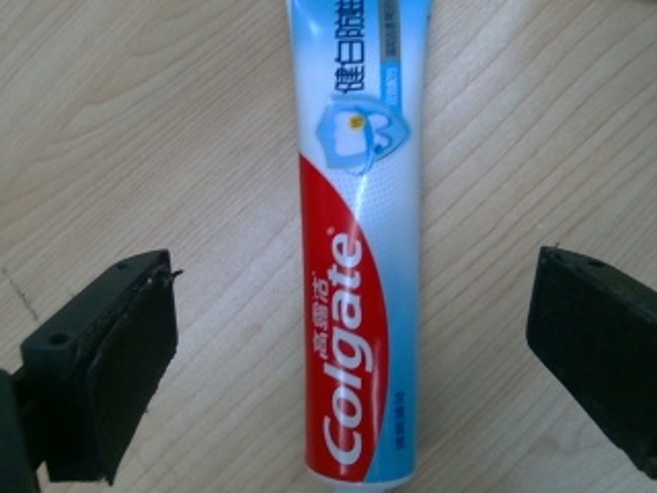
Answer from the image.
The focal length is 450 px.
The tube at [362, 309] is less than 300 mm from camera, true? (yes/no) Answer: Yes
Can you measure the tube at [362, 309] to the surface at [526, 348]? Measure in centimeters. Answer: 6.9 cm
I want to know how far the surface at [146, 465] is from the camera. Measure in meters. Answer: 0.184 m
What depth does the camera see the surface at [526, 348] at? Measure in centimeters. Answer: 16.6 cm
